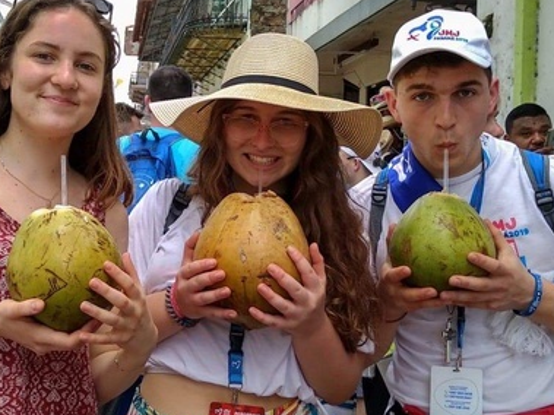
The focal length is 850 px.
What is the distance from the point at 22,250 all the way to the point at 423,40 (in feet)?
3.72

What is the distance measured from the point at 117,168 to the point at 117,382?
0.57 metres

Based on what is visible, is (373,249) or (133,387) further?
(133,387)

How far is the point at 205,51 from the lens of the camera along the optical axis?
22.2m

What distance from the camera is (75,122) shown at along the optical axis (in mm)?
2070

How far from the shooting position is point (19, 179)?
2.10 m

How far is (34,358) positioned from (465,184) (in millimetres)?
1197

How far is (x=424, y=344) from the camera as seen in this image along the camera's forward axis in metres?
2.24

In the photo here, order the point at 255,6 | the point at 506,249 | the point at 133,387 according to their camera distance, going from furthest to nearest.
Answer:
1. the point at 255,6
2. the point at 133,387
3. the point at 506,249

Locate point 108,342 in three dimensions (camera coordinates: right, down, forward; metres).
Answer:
(-0.37, 0.30, 1.84)

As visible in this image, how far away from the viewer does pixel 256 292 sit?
189 cm

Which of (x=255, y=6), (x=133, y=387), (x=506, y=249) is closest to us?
(x=506, y=249)

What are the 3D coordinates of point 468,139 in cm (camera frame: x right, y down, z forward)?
(49, -17, 221)

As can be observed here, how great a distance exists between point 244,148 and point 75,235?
597mm

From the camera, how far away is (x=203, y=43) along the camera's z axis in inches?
835

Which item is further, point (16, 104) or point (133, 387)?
point (133, 387)

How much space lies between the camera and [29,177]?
2.12 m

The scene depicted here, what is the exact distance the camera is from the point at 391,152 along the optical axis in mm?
6984

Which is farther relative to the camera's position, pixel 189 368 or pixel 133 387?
pixel 133 387

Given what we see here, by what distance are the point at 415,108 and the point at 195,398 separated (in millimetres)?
945

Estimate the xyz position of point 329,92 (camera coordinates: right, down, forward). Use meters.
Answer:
(1.07, -2.35, 17.45)

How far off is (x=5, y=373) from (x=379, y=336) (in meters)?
0.94

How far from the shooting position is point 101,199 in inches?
86.6
